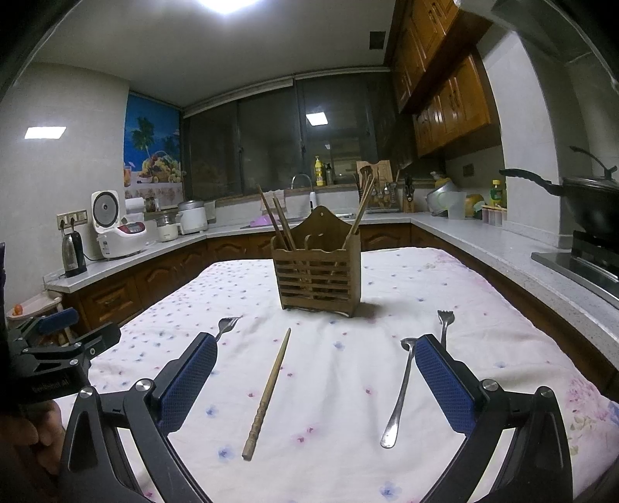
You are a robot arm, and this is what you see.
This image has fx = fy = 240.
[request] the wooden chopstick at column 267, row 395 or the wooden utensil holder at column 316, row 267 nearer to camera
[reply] The wooden chopstick
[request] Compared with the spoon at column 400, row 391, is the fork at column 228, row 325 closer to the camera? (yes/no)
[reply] No
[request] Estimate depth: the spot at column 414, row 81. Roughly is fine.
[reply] 110 cm
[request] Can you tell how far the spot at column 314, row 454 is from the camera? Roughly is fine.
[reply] 16 cm
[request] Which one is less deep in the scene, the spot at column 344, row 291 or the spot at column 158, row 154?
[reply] The spot at column 344, row 291
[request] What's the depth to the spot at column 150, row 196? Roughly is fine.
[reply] 176 cm
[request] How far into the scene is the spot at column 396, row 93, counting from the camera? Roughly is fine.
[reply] 163 cm
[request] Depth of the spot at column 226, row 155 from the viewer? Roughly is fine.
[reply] 215 cm
